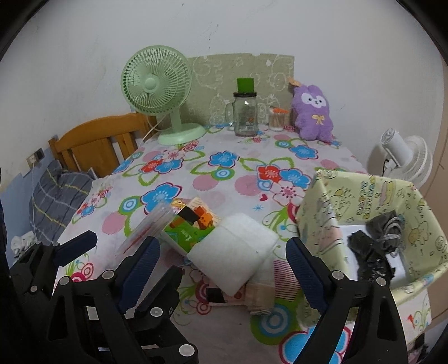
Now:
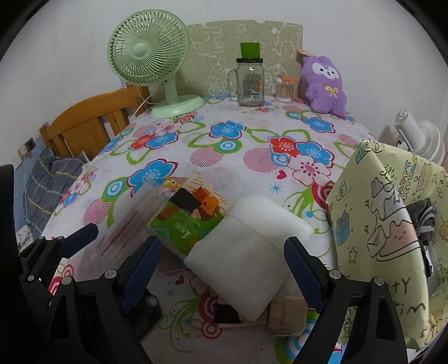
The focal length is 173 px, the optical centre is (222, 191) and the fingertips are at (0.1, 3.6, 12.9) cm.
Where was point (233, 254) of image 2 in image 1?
[220, 253]
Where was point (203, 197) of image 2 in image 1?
[201, 213]
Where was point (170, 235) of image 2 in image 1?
[177, 238]
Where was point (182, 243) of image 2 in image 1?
[185, 244]
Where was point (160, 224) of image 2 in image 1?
[171, 231]
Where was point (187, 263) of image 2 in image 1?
[188, 258]
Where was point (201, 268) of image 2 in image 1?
[198, 263]
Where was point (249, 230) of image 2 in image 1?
[232, 235]
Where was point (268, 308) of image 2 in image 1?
[244, 291]
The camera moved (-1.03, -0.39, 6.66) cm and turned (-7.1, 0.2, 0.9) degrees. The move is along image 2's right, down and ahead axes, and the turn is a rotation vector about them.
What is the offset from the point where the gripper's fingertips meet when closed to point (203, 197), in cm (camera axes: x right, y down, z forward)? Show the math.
In image 1: (201, 213)
Lens distortion: small
Without the rotation = (201, 213) rotated by (7.1, -0.2, -0.9) degrees = (201, 192)
Disparity in y = 192 - 197 = -5 px, too small to triangulate
Depth ~ 16.0 cm
Right of the camera = (x - centre x) * depth / focal length = (203 - 222) * 16.0 / 173 = -1.8 cm
Down from the camera = (y - centre y) * depth / focal length = (197 - 191) * 16.0 / 173 = 0.6 cm
From the fingertips = (right, down, depth) - fingertips = (-1.8, 0.6, 16.0) - (0.1, 3.6, 12.9) = (-1.9, -3.0, 3.1) cm
Between the fingers? no
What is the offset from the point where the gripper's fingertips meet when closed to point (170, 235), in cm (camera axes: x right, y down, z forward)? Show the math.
In image 1: (177, 238)
Lens distortion: small
Without the rotation = (177, 238) rotated by (7.1, -0.2, -0.9) degrees = (178, 216)
Disparity in y = 216 - 235 = -19 px
Pixels from centre = 216 - 191 = 25 px
Depth = (focal length * move down - pixels from centre * move ahead) / disparity = (173 * (-0.39) - 25 * 6.66) / (-19) = (-67.47 - 166.5) / (-19) = -233.97 / (-19) = 12.3 cm
Right of the camera ~ -3.9 cm
Down from the camera ~ 3.3 cm
From the fingertips = (right, down, depth) - fingertips = (-3.9, 3.3, 12.3) - (0.1, 3.6, 12.9) = (-4.0, -0.3, -0.6) cm
Between the fingers? maybe
